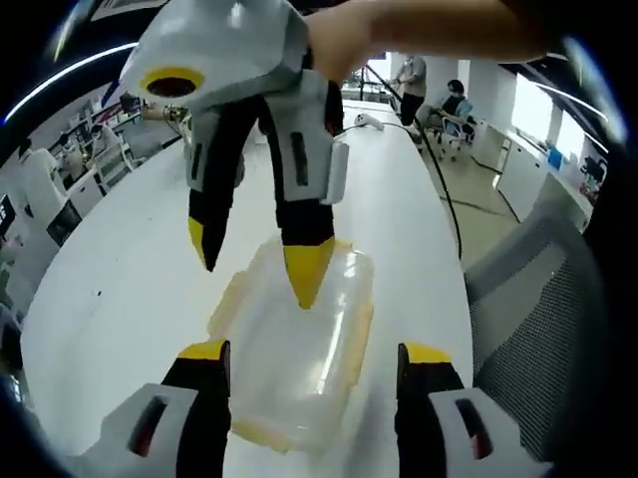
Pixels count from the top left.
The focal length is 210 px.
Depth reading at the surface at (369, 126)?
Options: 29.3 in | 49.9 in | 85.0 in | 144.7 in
29.3 in

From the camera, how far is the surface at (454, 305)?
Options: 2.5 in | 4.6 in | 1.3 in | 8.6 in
8.6 in

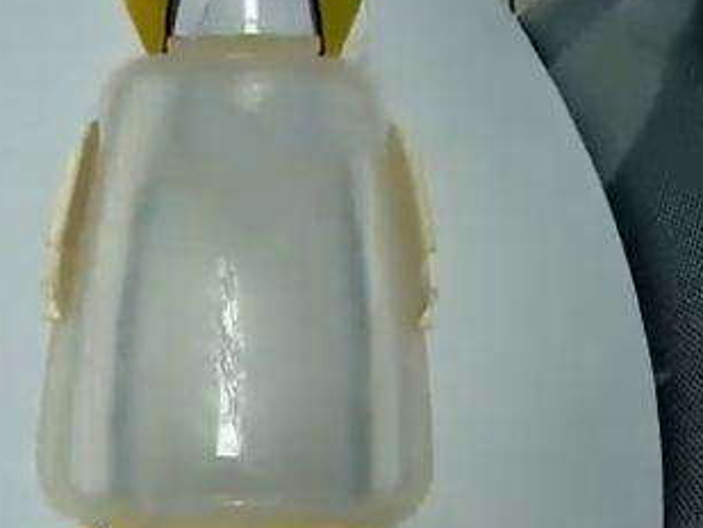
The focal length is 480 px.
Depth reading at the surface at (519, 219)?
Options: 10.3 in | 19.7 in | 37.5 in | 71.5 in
10.3 in

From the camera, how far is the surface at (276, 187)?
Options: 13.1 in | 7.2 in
7.2 in

